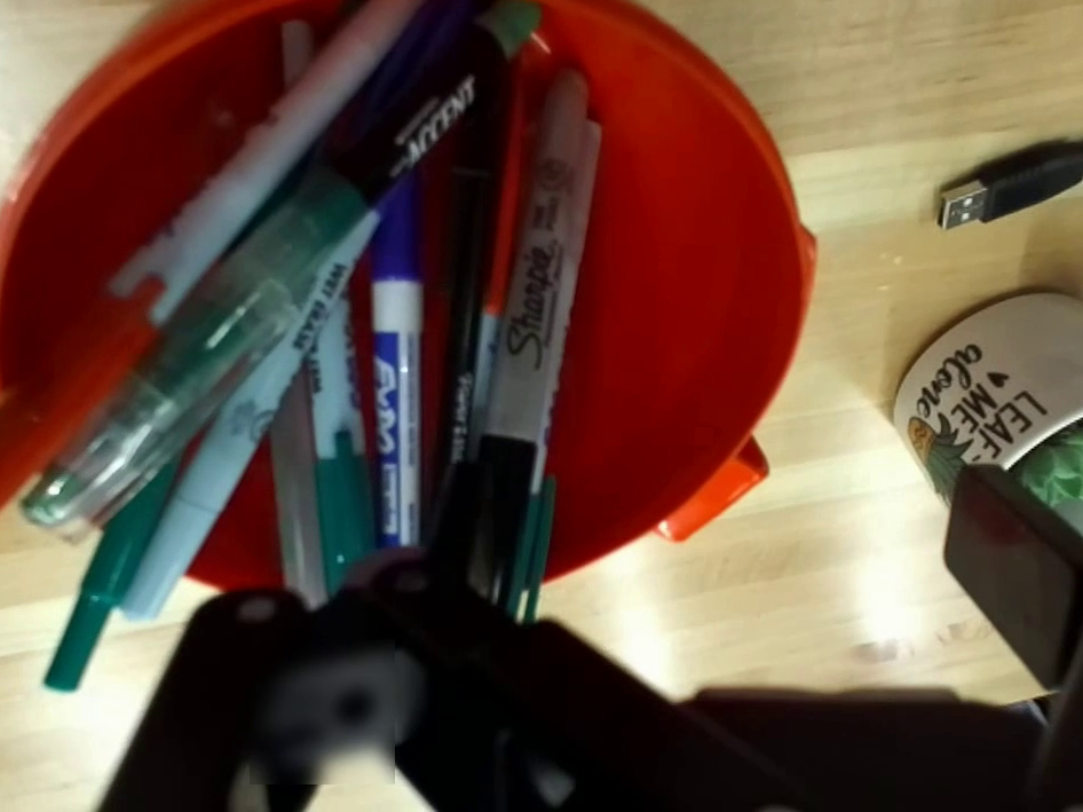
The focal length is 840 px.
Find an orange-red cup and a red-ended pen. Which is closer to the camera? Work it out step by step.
Orange-red cup: pixel (701, 246), depth ≈ 18.4 cm
Red-ended pen: pixel (34, 420), depth ≈ 12.6 cm
Depths: 12.6 < 18.4
Closer to the camera: red-ended pen
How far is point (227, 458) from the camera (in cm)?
15.5
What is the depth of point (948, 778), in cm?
8.3
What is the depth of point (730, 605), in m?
0.385
